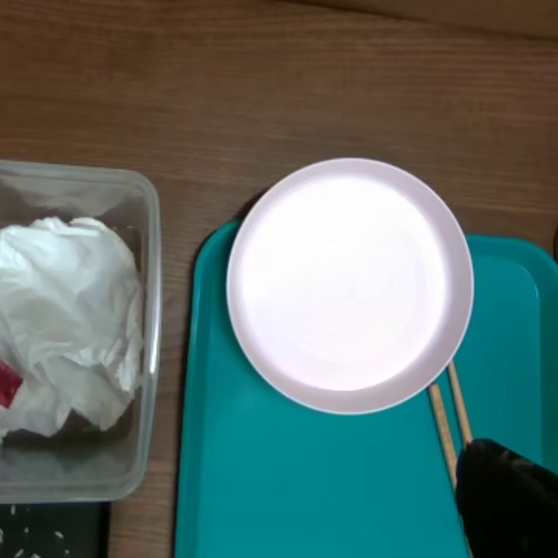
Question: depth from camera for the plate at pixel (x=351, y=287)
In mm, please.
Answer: Around 390 mm.

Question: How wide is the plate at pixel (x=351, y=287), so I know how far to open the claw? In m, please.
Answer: The plate at pixel (x=351, y=287): about 0.188 m.

